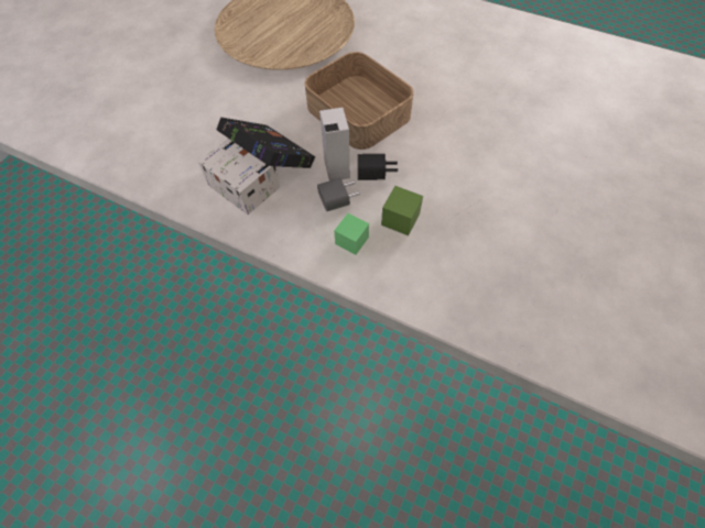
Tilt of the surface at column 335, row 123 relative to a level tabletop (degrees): 0
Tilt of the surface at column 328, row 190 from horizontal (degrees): 1
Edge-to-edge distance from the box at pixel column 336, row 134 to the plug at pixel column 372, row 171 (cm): 1
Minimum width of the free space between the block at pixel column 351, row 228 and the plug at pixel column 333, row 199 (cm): 3
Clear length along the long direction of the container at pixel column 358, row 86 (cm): 13
